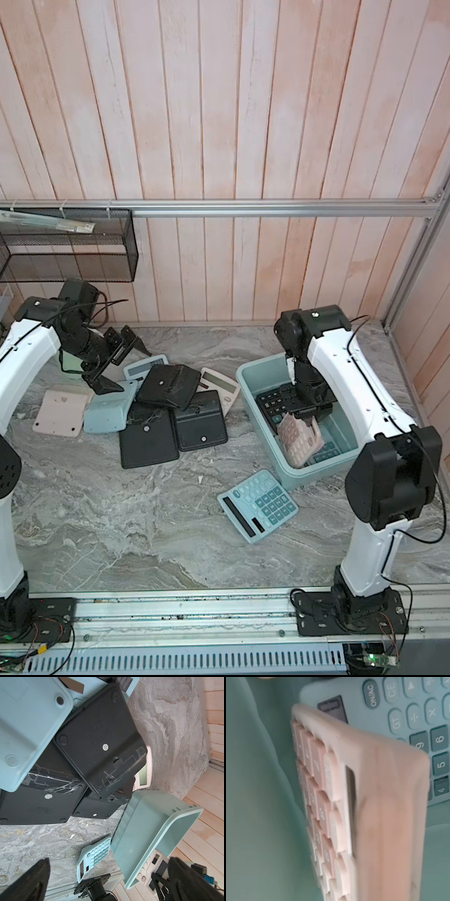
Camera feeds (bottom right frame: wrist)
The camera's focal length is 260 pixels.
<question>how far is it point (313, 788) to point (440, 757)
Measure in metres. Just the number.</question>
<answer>0.117</answer>
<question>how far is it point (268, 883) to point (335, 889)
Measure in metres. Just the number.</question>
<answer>0.049</answer>
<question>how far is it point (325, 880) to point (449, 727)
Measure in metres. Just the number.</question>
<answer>0.134</answer>
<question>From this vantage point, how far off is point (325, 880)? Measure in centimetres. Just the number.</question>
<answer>14.8</answer>
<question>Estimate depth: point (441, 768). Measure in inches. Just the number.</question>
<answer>7.9</answer>
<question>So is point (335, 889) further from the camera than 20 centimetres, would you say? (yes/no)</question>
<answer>No</answer>
